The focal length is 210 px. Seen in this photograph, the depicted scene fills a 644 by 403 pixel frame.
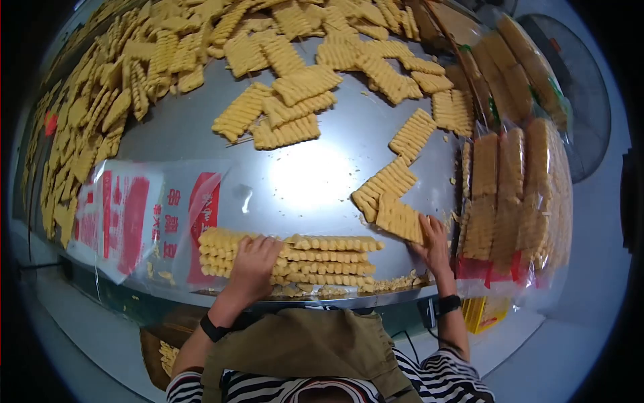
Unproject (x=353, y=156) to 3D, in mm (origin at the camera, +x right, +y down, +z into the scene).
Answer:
(69, -103, 463)

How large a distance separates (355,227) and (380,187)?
10.3cm

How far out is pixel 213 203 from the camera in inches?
15.87

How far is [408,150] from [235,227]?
44.5 centimetres

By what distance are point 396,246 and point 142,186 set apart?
2.163ft

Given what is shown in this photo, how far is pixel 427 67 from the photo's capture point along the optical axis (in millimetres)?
481

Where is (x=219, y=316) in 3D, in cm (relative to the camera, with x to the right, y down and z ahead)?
(-15.9, 17.7, 25.4)

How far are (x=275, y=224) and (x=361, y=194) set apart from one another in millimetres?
192

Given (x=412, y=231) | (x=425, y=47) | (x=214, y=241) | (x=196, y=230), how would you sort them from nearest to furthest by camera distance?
(x=214, y=241)
(x=196, y=230)
(x=412, y=231)
(x=425, y=47)

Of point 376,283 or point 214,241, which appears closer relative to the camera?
point 214,241

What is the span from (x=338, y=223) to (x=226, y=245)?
9.25 inches

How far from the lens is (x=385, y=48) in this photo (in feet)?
1.634

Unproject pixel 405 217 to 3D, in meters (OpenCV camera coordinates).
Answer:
(0.182, 0.034, 0.432)

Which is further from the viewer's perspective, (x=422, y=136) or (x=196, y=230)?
(x=422, y=136)

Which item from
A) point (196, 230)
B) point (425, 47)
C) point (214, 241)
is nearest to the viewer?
point (214, 241)

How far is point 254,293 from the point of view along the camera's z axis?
11.45 inches

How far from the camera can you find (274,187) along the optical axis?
423 millimetres

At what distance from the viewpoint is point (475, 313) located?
102.5 cm

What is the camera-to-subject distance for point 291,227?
42.6 cm

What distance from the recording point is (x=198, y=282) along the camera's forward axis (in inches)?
14.27

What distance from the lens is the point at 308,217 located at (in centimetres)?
43.3

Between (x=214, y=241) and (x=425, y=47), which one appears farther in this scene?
(x=425, y=47)

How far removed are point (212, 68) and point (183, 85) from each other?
95 millimetres
